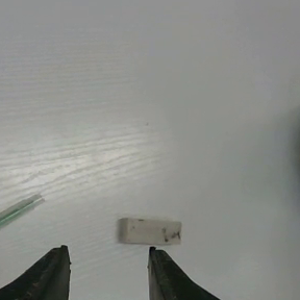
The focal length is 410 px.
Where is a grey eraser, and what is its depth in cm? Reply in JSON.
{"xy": [150, 230], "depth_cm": 34.7}
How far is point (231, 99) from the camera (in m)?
0.402
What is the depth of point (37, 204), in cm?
31.0
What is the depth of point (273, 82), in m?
0.429
